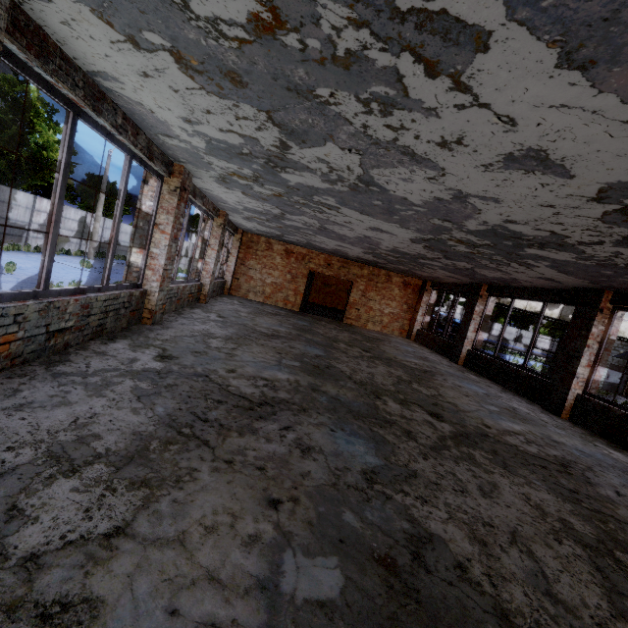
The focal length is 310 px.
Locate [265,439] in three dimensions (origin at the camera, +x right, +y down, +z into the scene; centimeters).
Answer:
(-50, 129, 323)

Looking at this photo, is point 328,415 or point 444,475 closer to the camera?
point 444,475

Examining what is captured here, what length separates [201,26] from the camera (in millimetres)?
2199

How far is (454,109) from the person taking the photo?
237cm

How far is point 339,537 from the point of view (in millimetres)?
2207

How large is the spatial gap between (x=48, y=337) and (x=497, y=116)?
5.06 m

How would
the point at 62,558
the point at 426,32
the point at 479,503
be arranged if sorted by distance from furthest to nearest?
the point at 479,503
the point at 426,32
the point at 62,558

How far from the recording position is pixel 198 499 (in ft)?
7.26

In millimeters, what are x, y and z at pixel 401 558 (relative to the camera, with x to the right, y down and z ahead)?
(605, 1686, 2162)

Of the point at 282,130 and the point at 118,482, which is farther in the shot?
the point at 282,130

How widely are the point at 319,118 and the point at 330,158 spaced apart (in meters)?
0.90

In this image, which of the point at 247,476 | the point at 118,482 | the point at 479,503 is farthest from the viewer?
the point at 479,503

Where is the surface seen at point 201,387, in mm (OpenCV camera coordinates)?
(-1458, 949, 4074)

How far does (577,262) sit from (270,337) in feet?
21.6

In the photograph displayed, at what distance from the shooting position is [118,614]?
1431 millimetres

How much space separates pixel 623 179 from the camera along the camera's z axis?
2.70 meters

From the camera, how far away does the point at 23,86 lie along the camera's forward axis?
20.7 meters

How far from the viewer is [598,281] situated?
6637mm

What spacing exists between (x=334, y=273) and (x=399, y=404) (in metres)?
11.4

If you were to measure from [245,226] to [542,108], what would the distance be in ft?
39.8

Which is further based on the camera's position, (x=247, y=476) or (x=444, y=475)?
(x=444, y=475)

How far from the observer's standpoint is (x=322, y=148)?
12.0 feet

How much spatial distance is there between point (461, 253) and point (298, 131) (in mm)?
5493
